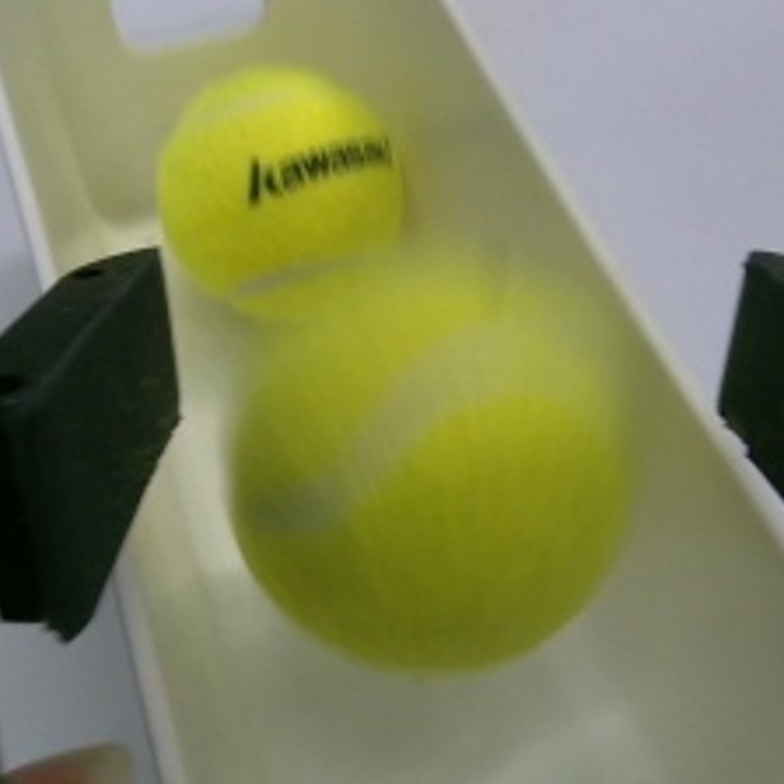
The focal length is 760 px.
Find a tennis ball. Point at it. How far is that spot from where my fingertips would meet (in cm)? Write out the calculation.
Where the fingertips would meet: at (436, 331), depth ≈ 10.8 cm
Tennis ball: at (274, 169), depth ≈ 18.1 cm
Ahead = object depth - fingertip depth = 18.1 - 10.8 = 7.3 cm
Right of the fingertips ≈ -3.5 cm
Down from the fingertips ≈ -4.2 cm
Straight-line distance = √(ahead² + right² + down²) = √(7.3² + (-3.5)² + (-4.2)²) = 9.1 cm
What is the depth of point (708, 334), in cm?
24.3
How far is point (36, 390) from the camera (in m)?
0.072
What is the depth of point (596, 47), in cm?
30.2
